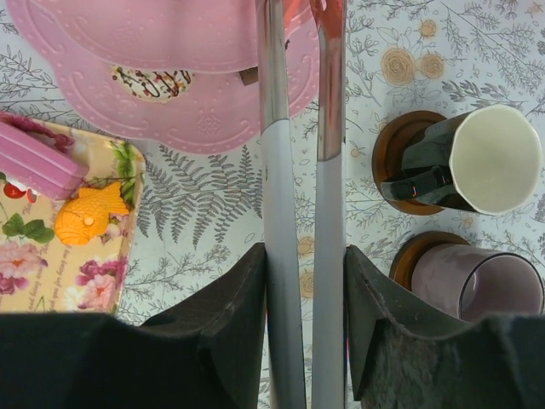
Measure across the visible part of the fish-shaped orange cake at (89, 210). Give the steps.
Actual size ≈ 3.4 cm
Endpoints: (78, 197), (106, 230)
Size in the image = √((106 − 78)² + (230 − 197)²) = 43 px
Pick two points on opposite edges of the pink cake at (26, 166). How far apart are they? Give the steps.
Actual size ≈ 3.4 cm
Endpoints: (18, 182), (40, 142)
Size in the image = √((40 − 18)² + (182 − 142)²) = 46 px
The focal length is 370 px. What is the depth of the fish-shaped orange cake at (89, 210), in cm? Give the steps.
Depth = focal length × actual size / size in the image = 370 × 3.4 / 43 = 29.3 cm
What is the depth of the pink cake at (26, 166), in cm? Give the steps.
Depth = focal length × actual size / size in the image = 370 × 3.4 / 46 = 27.3 cm
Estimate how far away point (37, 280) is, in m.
0.303
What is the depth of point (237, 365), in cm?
8.3
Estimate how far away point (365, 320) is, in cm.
9.3
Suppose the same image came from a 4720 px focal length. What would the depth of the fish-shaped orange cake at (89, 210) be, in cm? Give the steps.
Depth = focal length × actual size / size in the image = 4720 × 3.4 / 43 = 373.2 cm
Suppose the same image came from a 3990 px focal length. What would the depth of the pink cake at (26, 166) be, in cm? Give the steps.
Depth = focal length × actual size / size in the image = 3990 × 3.4 / 46 = 294.9 cm
